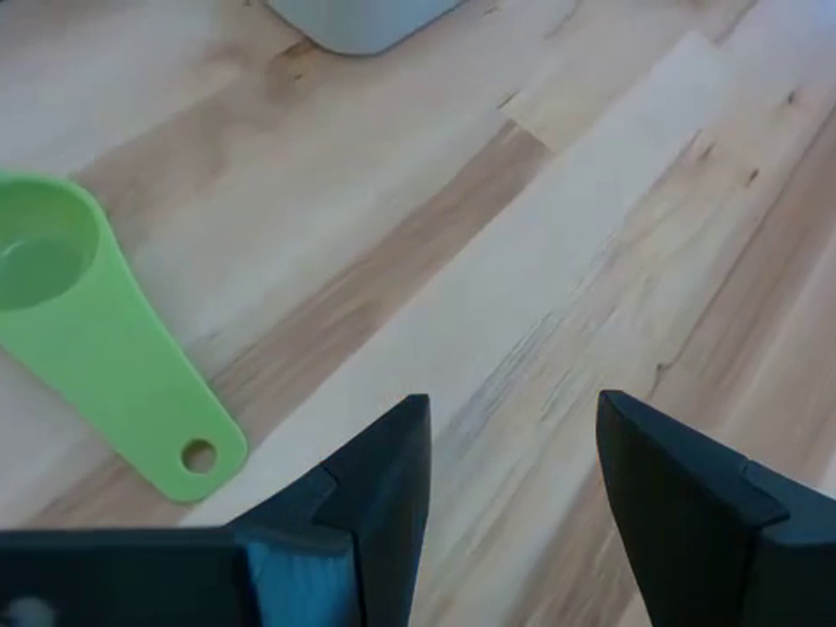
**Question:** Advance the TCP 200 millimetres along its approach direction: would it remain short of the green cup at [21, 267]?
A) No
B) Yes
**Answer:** A) No

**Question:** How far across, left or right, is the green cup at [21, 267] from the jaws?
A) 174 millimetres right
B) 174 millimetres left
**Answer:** B) 174 millimetres left

